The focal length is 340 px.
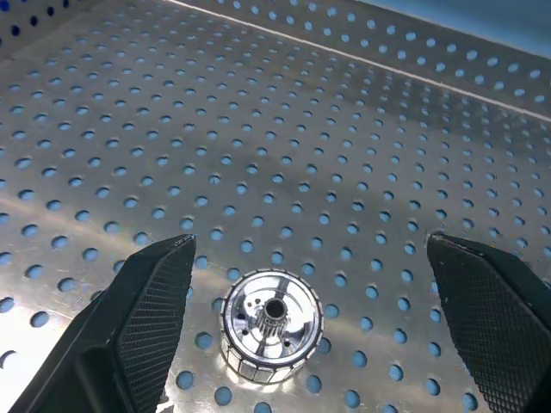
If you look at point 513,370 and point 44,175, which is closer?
point 513,370

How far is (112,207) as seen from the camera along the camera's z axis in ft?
0.731

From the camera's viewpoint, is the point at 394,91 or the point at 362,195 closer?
the point at 362,195

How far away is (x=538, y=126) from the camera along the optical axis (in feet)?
1.146

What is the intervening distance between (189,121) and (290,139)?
3.33 inches

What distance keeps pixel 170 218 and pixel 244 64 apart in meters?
0.189

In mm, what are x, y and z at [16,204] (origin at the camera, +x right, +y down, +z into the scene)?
(-163, -2, 213)

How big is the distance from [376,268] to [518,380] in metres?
0.166

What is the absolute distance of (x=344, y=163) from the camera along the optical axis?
27.9 centimetres

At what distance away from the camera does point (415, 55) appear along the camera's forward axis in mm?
356

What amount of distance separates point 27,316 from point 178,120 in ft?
0.561

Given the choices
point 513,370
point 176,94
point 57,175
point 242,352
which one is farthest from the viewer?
point 176,94

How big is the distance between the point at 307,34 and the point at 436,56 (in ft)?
0.449

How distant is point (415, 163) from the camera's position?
0.293 meters

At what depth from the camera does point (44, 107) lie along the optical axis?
10.28 inches

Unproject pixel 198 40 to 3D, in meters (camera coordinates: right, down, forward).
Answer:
(-0.075, -0.170, 0.343)

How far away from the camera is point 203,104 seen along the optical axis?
29.3 cm

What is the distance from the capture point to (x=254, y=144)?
0.276 m

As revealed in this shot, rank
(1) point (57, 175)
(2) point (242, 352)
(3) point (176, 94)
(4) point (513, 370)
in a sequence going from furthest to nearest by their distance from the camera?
(3) point (176, 94) → (1) point (57, 175) → (2) point (242, 352) → (4) point (513, 370)

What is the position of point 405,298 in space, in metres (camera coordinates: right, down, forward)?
(0.086, 0.059, 0.218)

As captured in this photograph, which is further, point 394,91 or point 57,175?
point 394,91

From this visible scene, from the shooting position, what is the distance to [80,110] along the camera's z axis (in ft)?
0.879

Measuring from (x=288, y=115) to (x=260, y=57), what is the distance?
87mm
